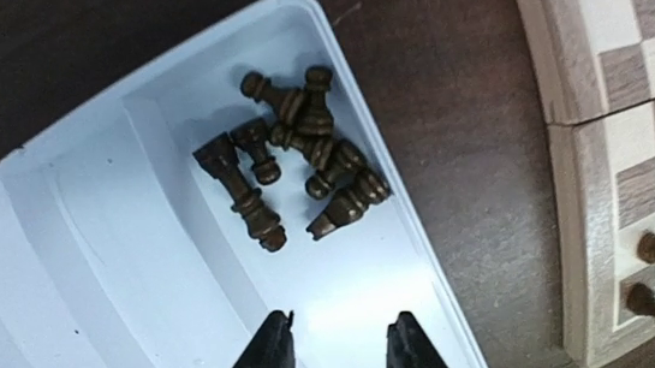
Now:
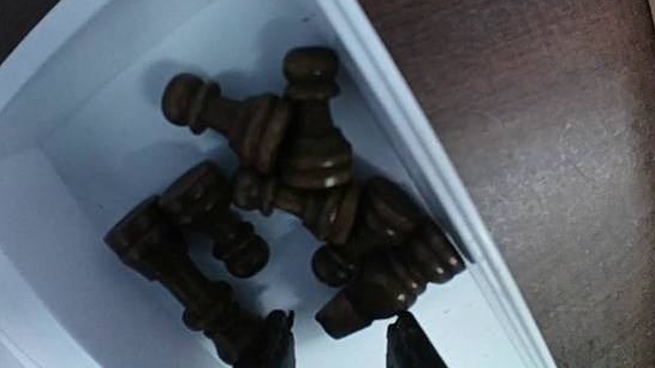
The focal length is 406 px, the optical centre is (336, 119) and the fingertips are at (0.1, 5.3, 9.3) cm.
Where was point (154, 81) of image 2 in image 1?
[236, 73]
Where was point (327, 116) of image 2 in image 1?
[323, 100]
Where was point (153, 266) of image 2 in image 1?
[218, 169]
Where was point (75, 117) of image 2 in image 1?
[182, 88]
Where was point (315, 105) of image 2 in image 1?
[318, 93]
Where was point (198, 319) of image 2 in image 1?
[238, 204]
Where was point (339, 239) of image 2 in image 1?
[321, 166]
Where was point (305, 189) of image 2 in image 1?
[307, 135]
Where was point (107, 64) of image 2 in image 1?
[209, 63]
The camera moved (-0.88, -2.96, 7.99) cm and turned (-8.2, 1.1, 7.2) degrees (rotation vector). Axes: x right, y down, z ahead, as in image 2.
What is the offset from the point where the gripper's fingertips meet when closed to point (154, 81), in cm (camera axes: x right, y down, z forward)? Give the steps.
Match in image 1: (236, 73)
Lens distortion: too large to triangulate
Depth ≈ 8.7 cm
Right of the camera ≈ -4.2 cm
Down from the camera ≈ -0.9 cm
Offset = (right, down, depth) - fingertips = (-4.2, -0.9, 8.7) - (0.1, 5.3, 9.3) = (-4.3, -6.2, -0.6) cm
Would closing now pinch that exact spot? no
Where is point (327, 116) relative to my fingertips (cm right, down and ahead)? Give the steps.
Match in image 1: (323, 100)
Lens distortion: small
Corrected for the turn = (323, 100) rotated by (8.2, -1.1, -7.2) degrees = (309, 43)
Parallax in y = 43 - 116 = -73 px
Pixels from centre = 43 - 119 = -76 px
Depth = (focal length · move down - pixels from centre · move ahead) / parallax = (406 · (-2.96) - (-76) · 7.99) / (-73) = (-1201.76 - (-607.24)) / (-73) = -594.52 / (-73) = 8.1 cm
Right of the camera = (x - centre x) · depth / focal length = (327 - 336) · 8.1 / 406 = -0.2 cm
Down from the camera = (y - centre y) · depth / focal length = (116 - 119) · 8.1 / 406 = -0.1 cm
Offset = (right, down, depth) - fingertips = (-0.2, -0.1, 8.1) - (0.1, 5.3, 9.3) = (-0.3, -5.4, -1.2) cm
Would closing now pinch that exact spot? no
